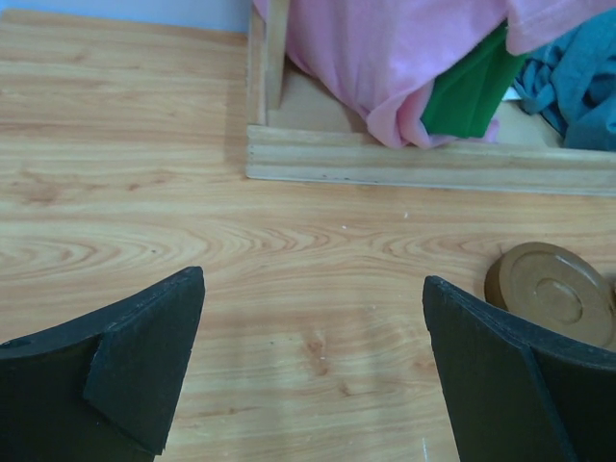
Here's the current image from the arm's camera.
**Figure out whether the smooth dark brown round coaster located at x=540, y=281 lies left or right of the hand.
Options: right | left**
right

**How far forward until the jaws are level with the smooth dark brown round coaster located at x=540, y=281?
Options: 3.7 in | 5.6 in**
3.7 in

